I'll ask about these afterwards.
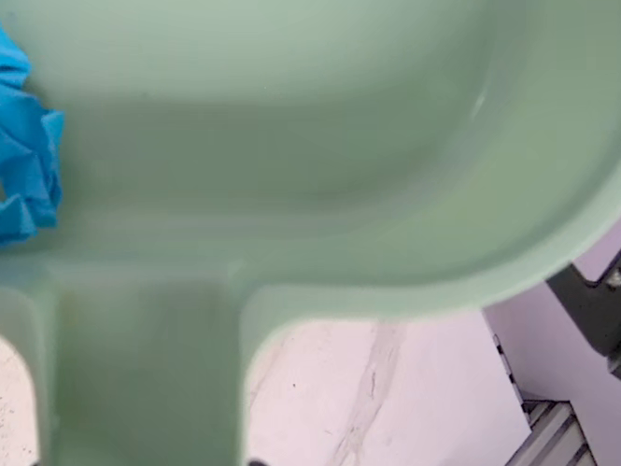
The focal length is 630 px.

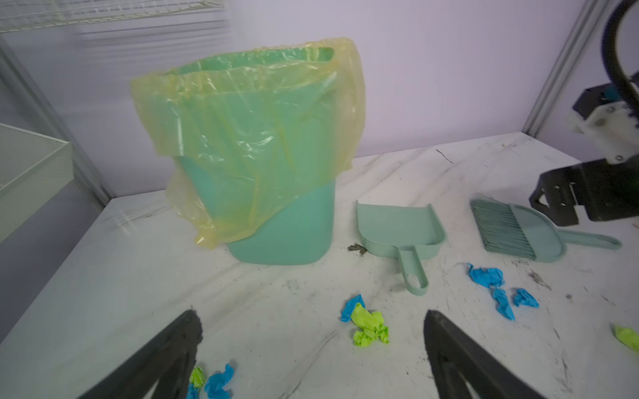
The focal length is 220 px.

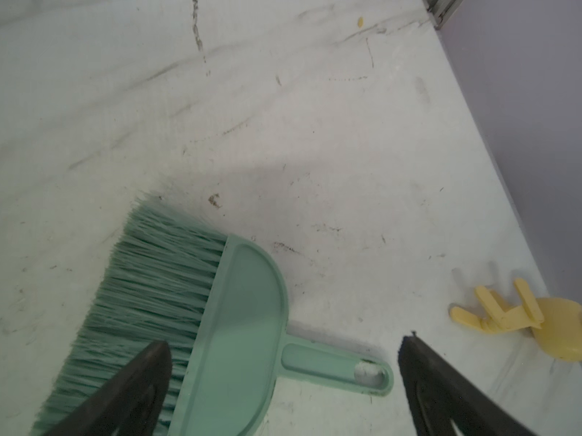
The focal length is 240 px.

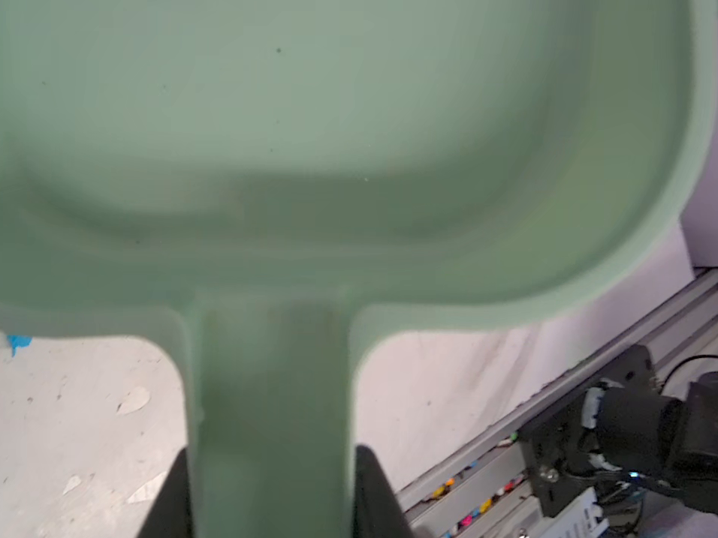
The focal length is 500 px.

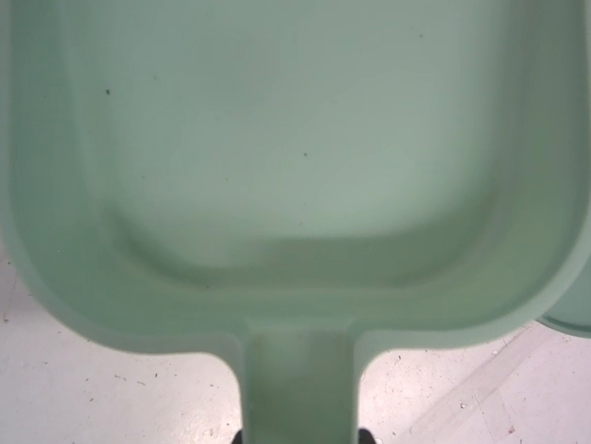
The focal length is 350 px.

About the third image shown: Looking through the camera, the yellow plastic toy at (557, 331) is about 19.0 centimetres away.
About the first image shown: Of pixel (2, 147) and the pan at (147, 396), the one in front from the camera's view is the pan at (147, 396).
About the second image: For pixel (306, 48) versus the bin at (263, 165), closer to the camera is the bin at (263, 165).
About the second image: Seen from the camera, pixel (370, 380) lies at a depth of 24.9 centimetres.
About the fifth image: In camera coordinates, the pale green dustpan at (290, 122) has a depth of 10.5 centimetres.
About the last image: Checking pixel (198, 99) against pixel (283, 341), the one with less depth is pixel (283, 341).
